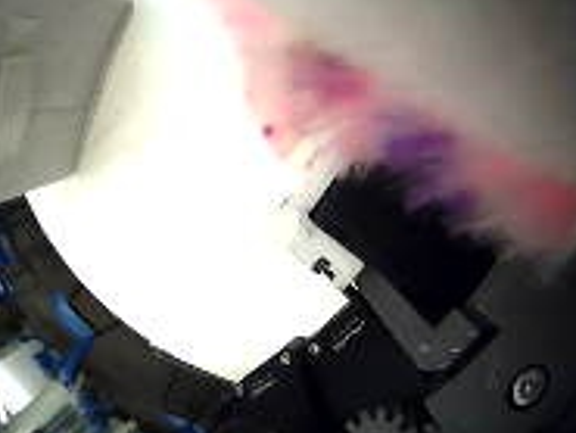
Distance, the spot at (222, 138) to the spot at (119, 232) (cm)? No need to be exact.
~18 cm

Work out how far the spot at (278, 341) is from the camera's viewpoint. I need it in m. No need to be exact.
The camera is 0.25 m from the spot at (278, 341).

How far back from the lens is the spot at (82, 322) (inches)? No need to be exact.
Depth: 48 in.

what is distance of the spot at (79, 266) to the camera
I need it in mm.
301 mm or so.

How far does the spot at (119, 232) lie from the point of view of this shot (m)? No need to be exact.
Maybe 0.24 m.

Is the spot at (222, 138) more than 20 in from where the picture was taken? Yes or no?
No.

